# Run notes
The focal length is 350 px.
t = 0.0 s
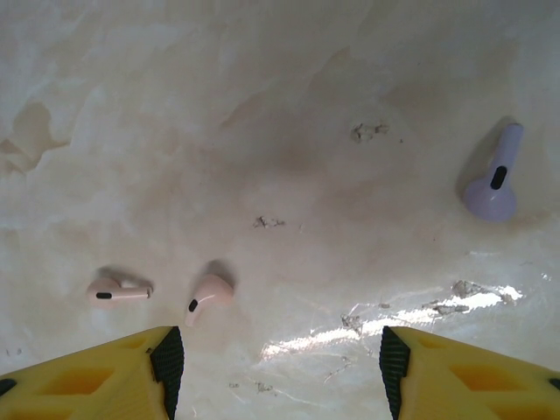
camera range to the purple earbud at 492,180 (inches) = 4.3
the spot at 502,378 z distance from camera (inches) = 2.6
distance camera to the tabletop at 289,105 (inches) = 5.3
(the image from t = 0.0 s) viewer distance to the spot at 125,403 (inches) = 2.4
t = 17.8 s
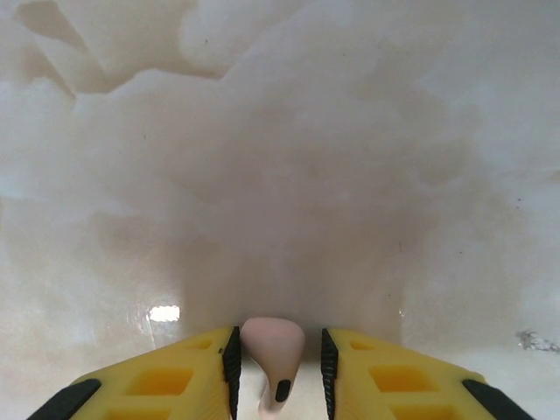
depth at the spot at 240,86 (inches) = 3.0
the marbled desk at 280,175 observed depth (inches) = 3.2
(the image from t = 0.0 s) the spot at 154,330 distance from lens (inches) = 3.4
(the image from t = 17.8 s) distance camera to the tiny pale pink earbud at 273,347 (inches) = 3.4
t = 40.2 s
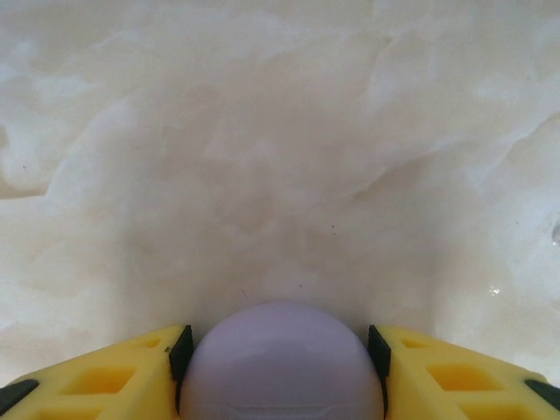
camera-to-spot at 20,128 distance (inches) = 3.4
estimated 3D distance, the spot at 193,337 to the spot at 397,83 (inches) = 3.3
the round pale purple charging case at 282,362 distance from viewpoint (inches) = 2.9
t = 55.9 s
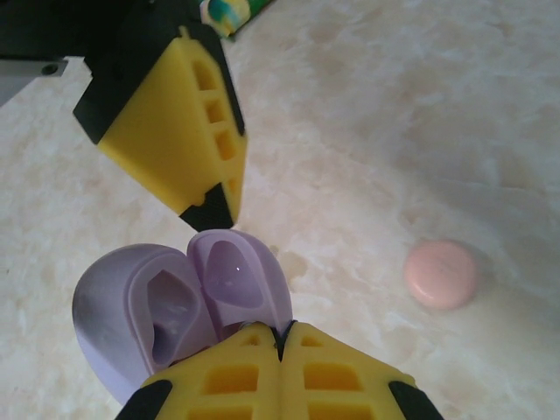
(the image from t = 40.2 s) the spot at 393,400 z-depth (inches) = 3.0
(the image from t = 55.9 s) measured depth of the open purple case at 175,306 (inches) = 3.5
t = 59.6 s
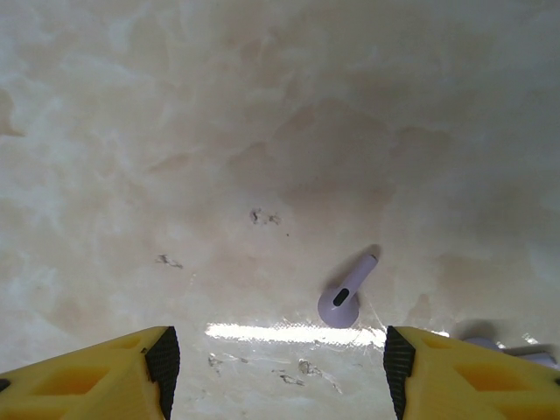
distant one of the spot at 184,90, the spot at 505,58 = spot at 184,90
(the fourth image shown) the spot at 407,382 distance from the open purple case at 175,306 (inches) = 2.2
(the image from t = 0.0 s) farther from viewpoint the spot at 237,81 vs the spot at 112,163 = spot at 112,163
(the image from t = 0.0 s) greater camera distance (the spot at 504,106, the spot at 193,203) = spot at 193,203
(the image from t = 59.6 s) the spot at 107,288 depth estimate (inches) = 7.1
